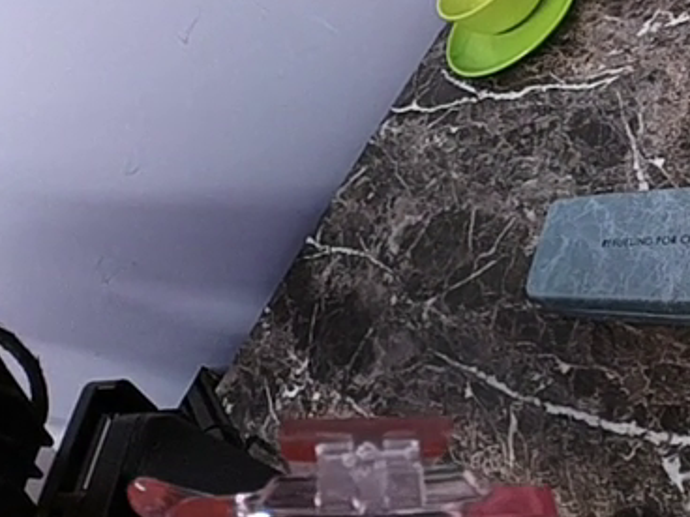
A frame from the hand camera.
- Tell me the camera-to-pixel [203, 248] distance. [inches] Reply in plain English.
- I'd estimate 26 in.
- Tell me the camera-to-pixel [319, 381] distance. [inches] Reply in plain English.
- Maybe 21 in.
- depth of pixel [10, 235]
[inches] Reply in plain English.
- Pixel [10, 235] sits about 23 in away.
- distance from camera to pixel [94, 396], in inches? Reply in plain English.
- Its depth is about 7 in.
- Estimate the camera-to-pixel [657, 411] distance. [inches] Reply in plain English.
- I'd say 12 in.
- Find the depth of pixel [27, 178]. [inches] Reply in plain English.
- Estimated at 23 in.
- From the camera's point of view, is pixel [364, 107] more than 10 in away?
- yes
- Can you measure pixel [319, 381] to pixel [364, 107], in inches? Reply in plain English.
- Estimated: 13 in.
